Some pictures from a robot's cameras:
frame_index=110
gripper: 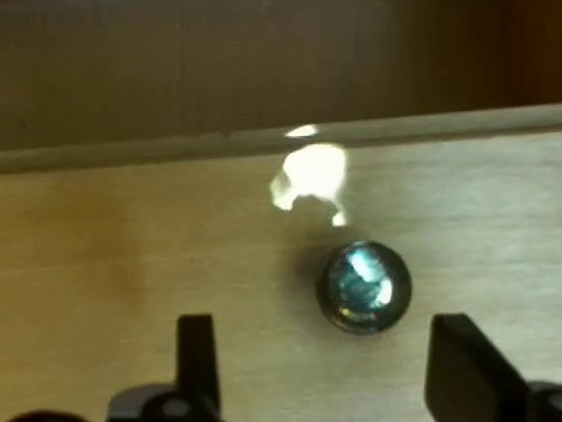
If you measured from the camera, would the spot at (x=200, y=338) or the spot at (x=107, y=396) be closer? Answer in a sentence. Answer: Between the spot at (x=200, y=338) and the spot at (x=107, y=396), the one closer to the camera is the spot at (x=200, y=338).
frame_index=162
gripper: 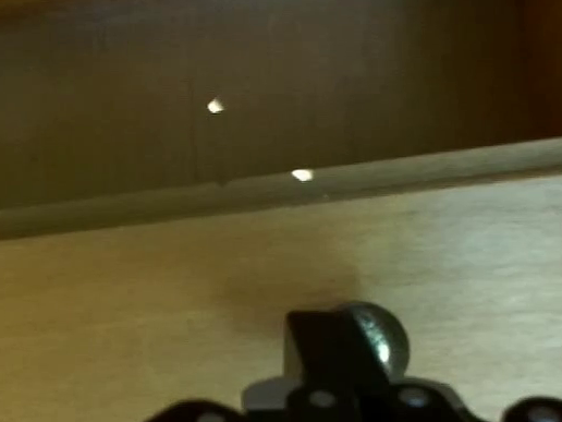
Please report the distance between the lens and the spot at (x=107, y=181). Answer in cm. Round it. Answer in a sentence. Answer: The camera is separated from the spot at (x=107, y=181) by 37 cm.
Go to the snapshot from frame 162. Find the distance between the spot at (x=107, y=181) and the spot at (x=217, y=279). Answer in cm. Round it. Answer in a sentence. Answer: distance from the spot at (x=107, y=181) to the spot at (x=217, y=279) is roughly 19 cm
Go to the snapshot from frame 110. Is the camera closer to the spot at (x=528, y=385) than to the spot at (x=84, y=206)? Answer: yes
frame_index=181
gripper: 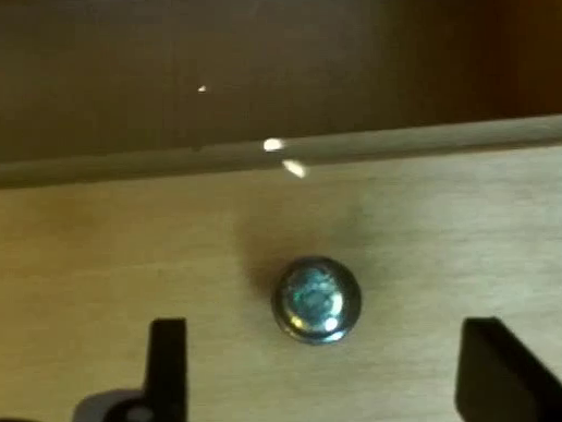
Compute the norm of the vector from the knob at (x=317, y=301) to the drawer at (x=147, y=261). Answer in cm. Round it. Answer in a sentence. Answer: The estimated distance from the drawer at (x=147, y=261) to the knob at (x=317, y=301) is 5 cm.
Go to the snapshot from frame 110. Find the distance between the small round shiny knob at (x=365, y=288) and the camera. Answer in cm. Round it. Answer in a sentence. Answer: The z-distance from the camera to the small round shiny knob at (x=365, y=288) is 19 cm.
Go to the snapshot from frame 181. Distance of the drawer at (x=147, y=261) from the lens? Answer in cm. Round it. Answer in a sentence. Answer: The drawer at (x=147, y=261) appears at a camera distance of 21 cm.
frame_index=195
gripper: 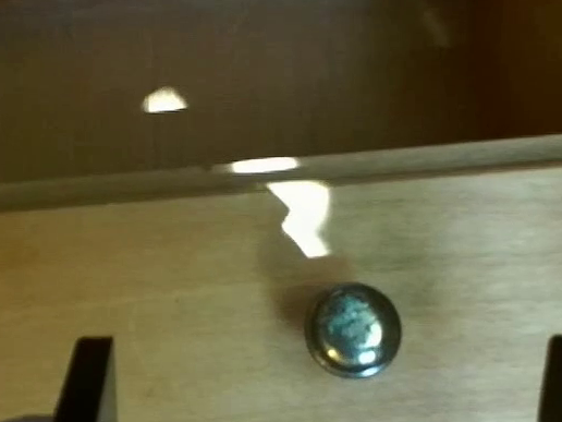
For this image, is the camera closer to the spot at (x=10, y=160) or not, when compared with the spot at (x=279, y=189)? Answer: no
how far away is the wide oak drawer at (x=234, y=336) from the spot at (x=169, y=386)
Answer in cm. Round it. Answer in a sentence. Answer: A string stretched from the spot at (x=169, y=386) to the wide oak drawer at (x=234, y=336) would measure 2 cm.
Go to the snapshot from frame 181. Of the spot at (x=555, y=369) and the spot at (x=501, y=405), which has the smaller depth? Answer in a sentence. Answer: From the camera's viewpoint, the closer of the spot at (x=555, y=369) and the spot at (x=501, y=405) is the spot at (x=501, y=405).
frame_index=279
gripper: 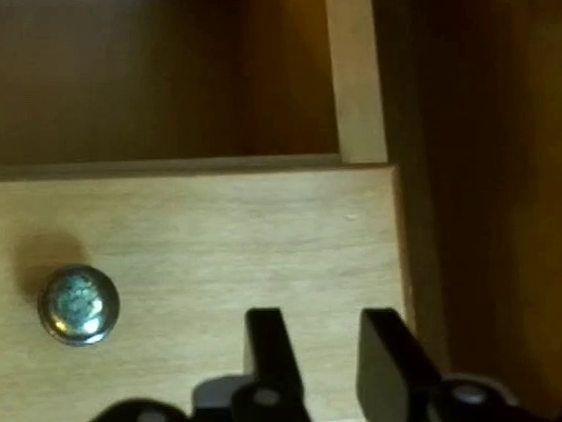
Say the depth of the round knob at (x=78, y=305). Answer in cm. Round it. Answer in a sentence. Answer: In camera coordinates, the round knob at (x=78, y=305) has a depth of 22 cm.
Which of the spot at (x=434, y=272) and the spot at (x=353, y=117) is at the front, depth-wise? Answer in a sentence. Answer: When the spot at (x=434, y=272) and the spot at (x=353, y=117) are compared by distance to the camera, the closer is the spot at (x=353, y=117).
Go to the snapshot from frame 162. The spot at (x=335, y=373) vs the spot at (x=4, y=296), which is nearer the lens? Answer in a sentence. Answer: When the spot at (x=335, y=373) and the spot at (x=4, y=296) are compared by distance to the camera, the closer is the spot at (x=335, y=373).
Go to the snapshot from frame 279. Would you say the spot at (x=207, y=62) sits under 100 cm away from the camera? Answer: yes
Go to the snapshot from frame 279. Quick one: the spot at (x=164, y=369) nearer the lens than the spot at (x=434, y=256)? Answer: yes
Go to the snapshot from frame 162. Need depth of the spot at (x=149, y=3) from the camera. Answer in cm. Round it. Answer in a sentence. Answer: The distance between the camera and the spot at (x=149, y=3) comes out to 39 cm.
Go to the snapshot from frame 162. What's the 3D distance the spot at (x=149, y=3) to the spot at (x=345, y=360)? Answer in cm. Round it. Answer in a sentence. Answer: Measured in 3D, the distance from the spot at (x=149, y=3) to the spot at (x=345, y=360) is 29 cm.
